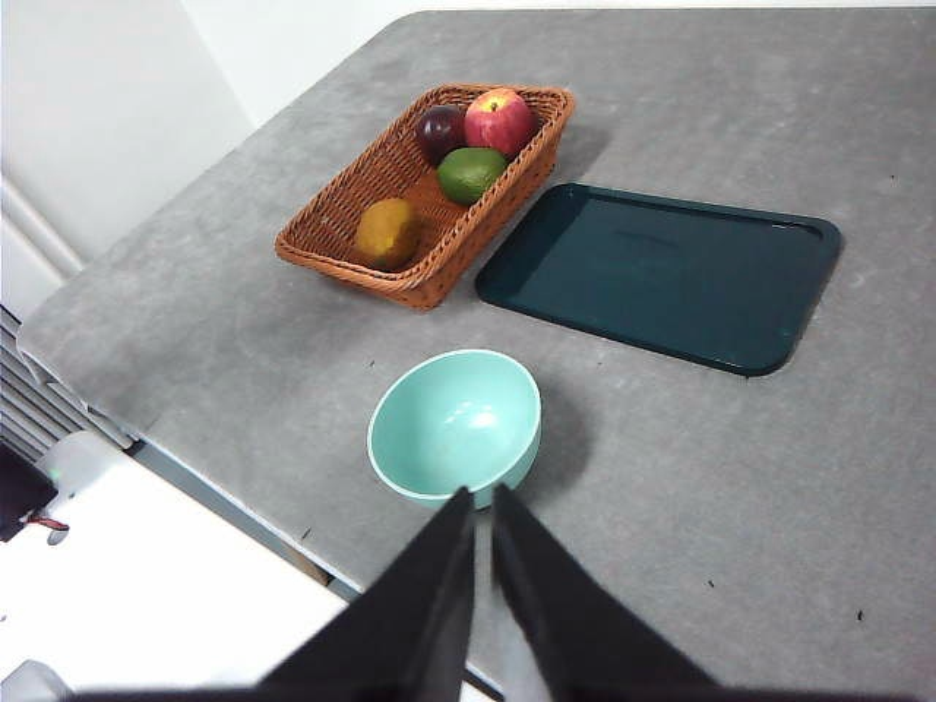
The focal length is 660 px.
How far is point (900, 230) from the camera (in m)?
0.505
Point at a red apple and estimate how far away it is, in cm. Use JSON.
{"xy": [499, 122], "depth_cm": 63.3}
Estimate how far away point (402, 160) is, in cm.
71.1
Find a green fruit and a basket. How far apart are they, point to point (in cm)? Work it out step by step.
Green fruit: pixel (470, 171), depth ≈ 62.2 cm
Basket: pixel (328, 223), depth ≈ 66.2 cm
Gap across the image ≈ 14.9 cm
Depth gap = 66.2 - 62.2 = 4.0 cm
Total distance = sqrt(gap across the image^2 + depth gap^2) = sqrt(14.9^2 + 4.0^2) = 15.4 cm
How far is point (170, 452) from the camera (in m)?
0.565
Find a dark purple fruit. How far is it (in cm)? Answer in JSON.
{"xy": [440, 130], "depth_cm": 67.6}
